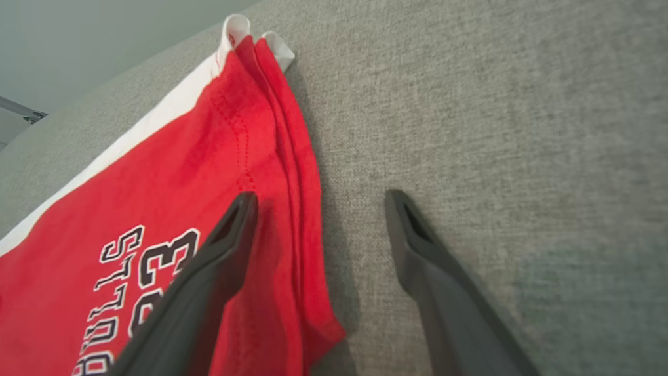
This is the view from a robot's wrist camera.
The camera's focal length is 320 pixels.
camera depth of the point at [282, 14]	16 centimeters.
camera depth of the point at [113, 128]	21 centimeters.
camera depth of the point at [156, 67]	21 centimeters.
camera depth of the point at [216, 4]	46 centimeters.
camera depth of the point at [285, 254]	10 centimeters.
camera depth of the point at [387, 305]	8 centimeters.
